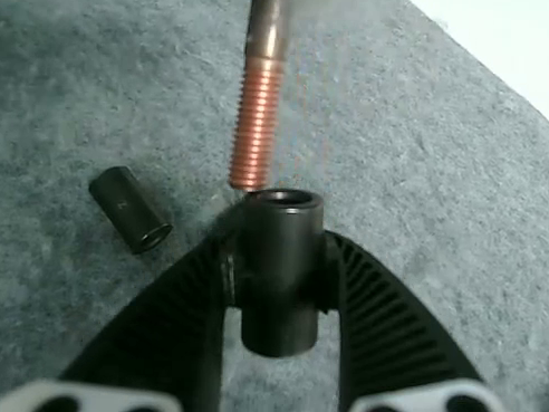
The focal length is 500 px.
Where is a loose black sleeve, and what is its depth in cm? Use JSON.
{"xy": [132, 208], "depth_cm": 20.1}
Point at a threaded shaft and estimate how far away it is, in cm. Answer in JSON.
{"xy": [258, 116], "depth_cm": 11.7}
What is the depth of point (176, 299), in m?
0.096
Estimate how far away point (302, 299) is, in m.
0.115
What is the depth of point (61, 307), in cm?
17.9
